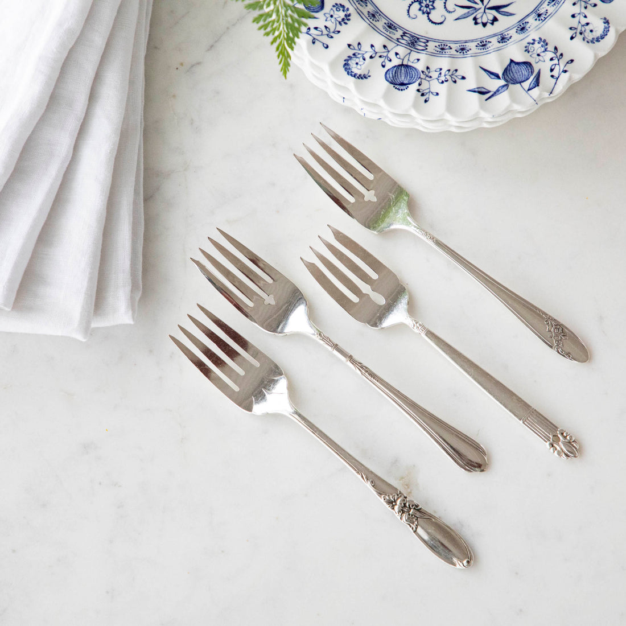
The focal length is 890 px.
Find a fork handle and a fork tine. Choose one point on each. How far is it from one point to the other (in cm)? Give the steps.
Fork handle: pixel (400, 504), depth ≈ 37.5 cm
Fork tine: pixel (205, 369), depth ≈ 38.5 cm
Offset in the image plane ≈ 10.0 cm
Depth offset = 38.5 − 37.5 = 1.0 cm
Distance = √(offset in the image plane² + depth offset²) = √(10.0² + 1.0²) = 10.0 cm
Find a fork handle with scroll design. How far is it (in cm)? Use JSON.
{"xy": [514, 303], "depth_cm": 38.0}
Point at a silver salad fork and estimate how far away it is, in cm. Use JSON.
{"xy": [272, 396], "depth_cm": 38.4}
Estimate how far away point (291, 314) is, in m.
0.388
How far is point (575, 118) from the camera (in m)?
0.396
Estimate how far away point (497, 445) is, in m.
0.381
